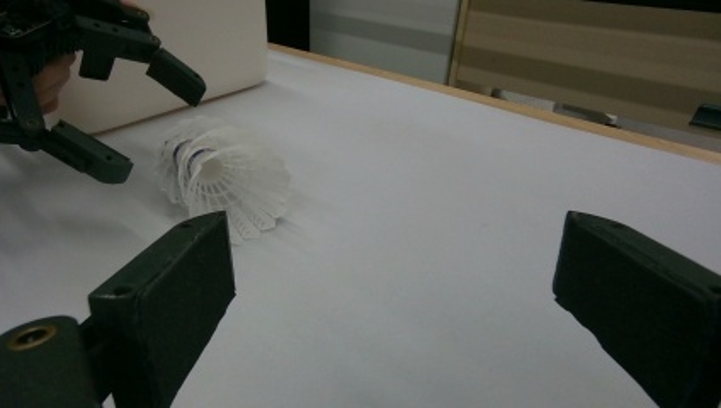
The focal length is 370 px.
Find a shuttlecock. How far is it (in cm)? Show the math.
Location: (221, 172)
Endpoints: (164, 140), (283, 211)
Span in the image = sqrt((283 - 164)**2 + (211 - 140)**2) = 139 px
True span ~ 9.2 cm
Distance from the camera = focal length * true span / span in the image = 370 * 9.2 / 139 = 24.5 cm
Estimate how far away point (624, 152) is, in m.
0.348
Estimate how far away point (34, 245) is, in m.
0.220
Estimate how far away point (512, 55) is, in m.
1.358
